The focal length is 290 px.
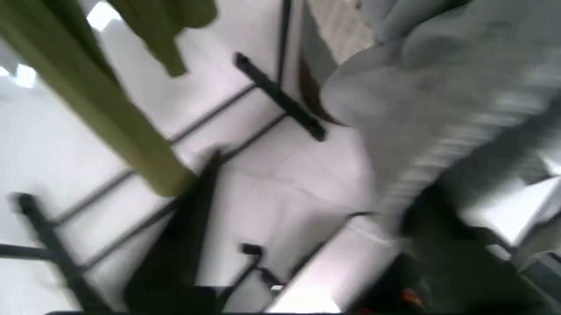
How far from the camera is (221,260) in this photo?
2.322 feet

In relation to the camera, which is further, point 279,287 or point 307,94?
point 307,94

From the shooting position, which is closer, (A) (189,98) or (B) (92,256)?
(B) (92,256)

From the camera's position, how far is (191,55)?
94.3 cm

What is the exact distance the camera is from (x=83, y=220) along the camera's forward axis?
71.8cm

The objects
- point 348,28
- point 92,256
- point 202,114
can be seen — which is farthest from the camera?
point 202,114

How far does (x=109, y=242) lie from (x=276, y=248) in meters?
0.419

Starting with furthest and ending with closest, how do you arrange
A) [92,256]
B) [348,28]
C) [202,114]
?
[202,114] > [92,256] > [348,28]

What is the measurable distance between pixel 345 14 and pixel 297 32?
39.9 centimetres

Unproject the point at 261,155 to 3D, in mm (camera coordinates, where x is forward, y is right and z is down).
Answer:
(819, -49, -11)

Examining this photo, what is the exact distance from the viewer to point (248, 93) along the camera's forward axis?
895 mm

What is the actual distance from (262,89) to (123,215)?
0.536 m

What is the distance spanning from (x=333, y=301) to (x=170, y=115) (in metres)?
0.676

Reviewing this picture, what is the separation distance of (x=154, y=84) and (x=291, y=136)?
0.465m

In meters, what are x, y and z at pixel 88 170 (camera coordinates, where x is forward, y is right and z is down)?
(0.771, -0.520, 0.031)

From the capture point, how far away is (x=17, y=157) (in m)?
0.773

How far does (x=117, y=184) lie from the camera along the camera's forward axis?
2.489ft

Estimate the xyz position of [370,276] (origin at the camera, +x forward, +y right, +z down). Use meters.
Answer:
(0.470, 0.152, 0.197)

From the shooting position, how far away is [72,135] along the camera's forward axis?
2.652 ft

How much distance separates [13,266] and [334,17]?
2.963 ft

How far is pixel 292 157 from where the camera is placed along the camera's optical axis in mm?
823

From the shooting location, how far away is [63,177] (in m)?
0.759

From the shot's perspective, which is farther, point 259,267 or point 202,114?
point 202,114
